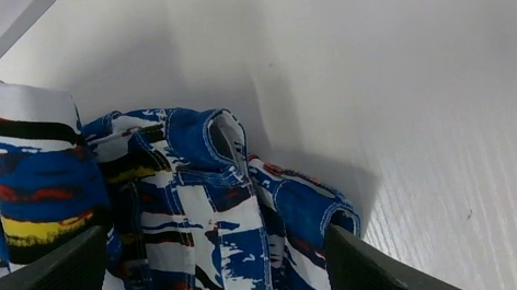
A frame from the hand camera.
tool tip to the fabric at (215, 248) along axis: 5.9 cm
